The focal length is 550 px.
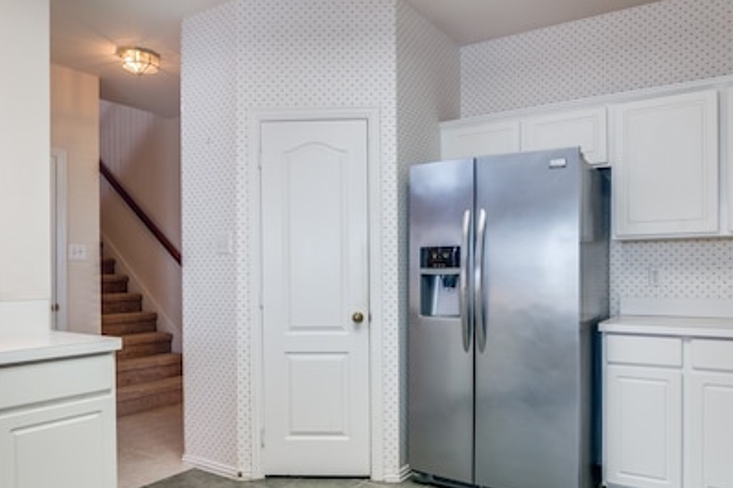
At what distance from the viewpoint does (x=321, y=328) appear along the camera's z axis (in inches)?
124

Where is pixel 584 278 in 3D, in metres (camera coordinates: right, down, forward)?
(1.07, 0.17, 2.64)

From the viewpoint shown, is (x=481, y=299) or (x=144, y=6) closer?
(x=481, y=299)

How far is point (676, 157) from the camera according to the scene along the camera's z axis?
2.80m

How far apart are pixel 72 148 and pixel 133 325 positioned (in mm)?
1987

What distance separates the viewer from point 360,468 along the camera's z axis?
121 inches

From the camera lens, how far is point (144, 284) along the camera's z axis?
6.10 metres

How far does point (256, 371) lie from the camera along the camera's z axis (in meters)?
3.15

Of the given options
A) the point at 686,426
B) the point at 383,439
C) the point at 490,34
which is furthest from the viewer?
the point at 490,34

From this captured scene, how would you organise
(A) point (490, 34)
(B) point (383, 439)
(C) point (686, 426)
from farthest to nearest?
(A) point (490, 34) > (B) point (383, 439) > (C) point (686, 426)

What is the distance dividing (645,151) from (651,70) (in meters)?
0.68

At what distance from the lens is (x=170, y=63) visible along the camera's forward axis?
4.29 meters

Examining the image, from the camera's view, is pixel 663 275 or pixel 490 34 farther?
pixel 490 34

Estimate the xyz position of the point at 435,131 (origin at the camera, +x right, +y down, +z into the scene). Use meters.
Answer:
(0.45, -0.72, 3.56)

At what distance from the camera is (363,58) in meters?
3.18

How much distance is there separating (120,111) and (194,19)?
3530 mm

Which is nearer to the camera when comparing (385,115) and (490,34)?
(385,115)

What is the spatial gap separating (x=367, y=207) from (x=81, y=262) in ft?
8.64

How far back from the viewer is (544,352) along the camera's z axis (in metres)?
2.62

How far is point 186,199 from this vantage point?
11.5 ft

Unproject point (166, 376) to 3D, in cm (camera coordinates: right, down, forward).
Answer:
(-187, 126, 521)

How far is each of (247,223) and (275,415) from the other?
1.11 metres

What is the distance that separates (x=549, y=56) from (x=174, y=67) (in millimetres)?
2792
